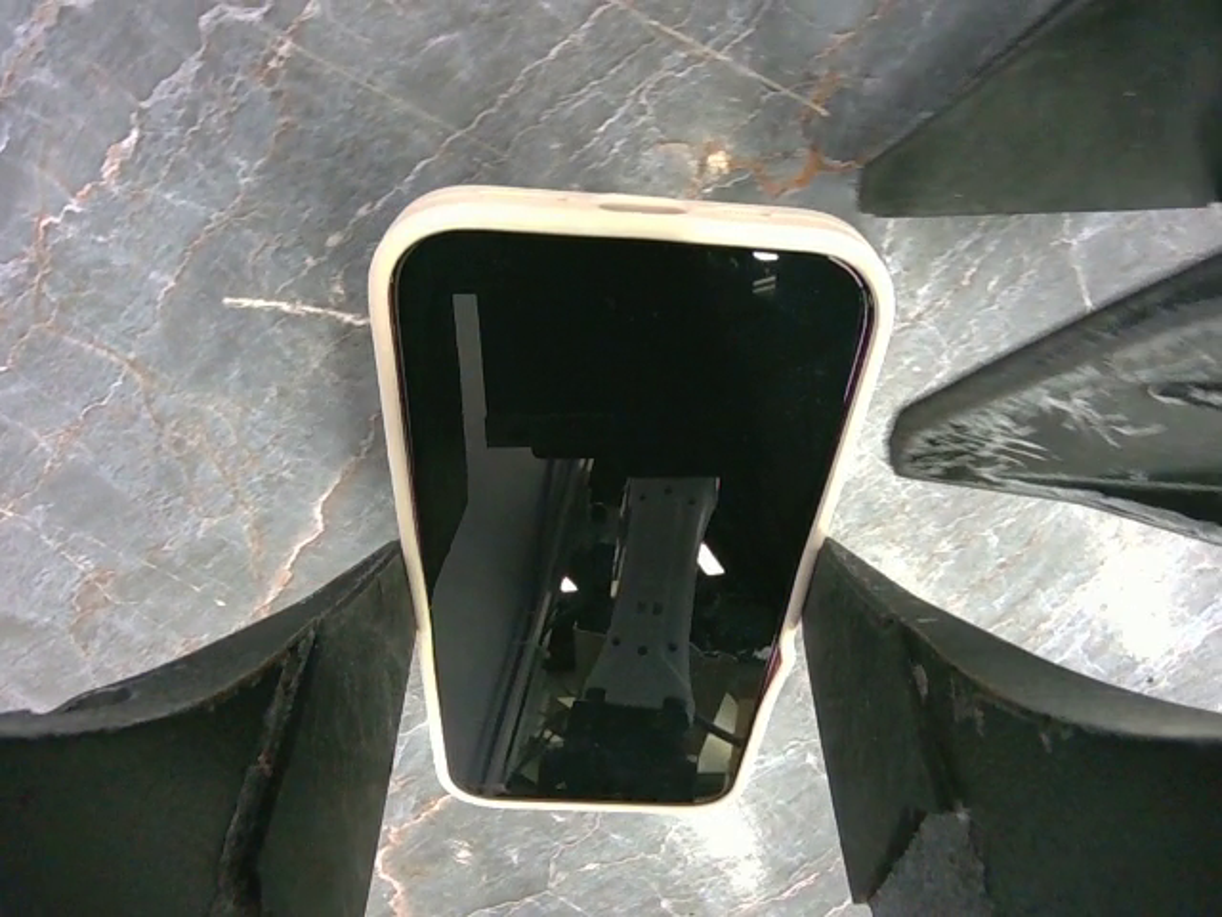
1. Camera-wise, the grey table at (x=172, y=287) or the phone, which is closer?
Pretty sure it's the phone.
2. Teleop here, how wide is the phone so I can set the jaws? A rough figure will do.
7 cm, roughly.
3. So how far is the grey table from the phone at (x=631, y=440)? A rough figure will do.
Around 11 cm.
